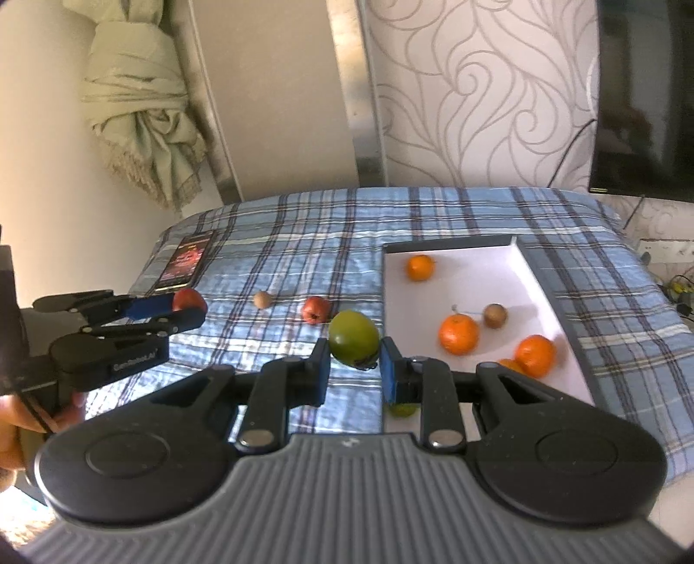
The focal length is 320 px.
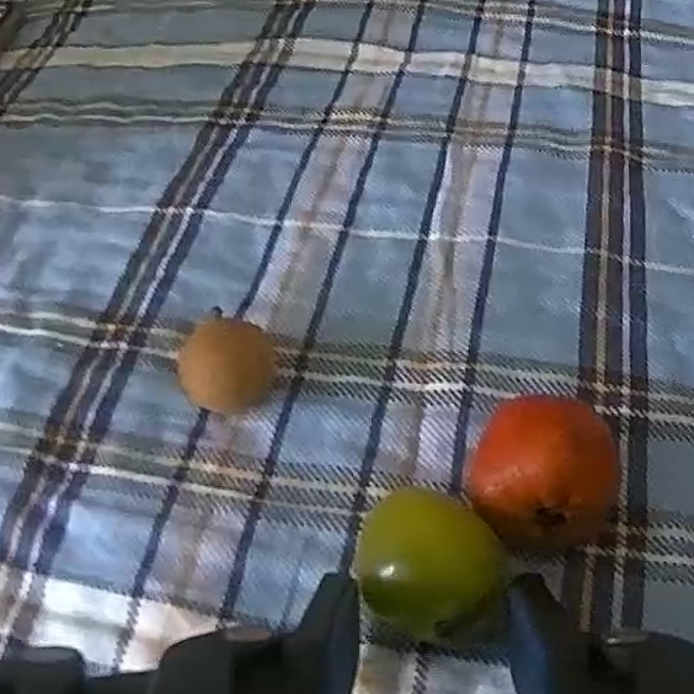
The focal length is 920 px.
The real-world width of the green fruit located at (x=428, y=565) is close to 3 centimetres.
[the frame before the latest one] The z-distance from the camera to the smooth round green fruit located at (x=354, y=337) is 14 centimetres.
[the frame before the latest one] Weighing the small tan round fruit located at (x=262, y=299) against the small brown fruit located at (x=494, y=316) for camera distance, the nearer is the small brown fruit.
